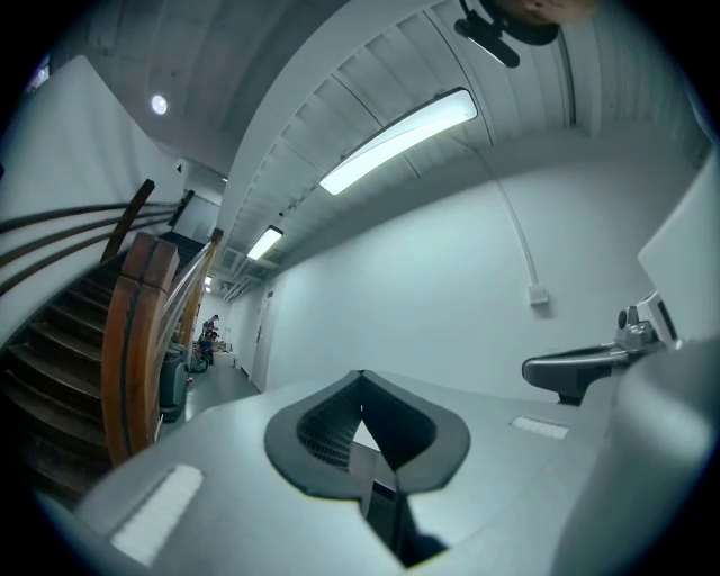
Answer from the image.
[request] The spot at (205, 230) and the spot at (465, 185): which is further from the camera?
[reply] The spot at (205, 230).
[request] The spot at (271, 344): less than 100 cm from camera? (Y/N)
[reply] N.
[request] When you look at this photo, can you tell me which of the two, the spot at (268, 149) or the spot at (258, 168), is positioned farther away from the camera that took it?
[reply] The spot at (258, 168).
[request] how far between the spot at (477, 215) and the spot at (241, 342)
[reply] 585.7 cm.
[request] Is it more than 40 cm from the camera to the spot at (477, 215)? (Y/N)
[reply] Y.
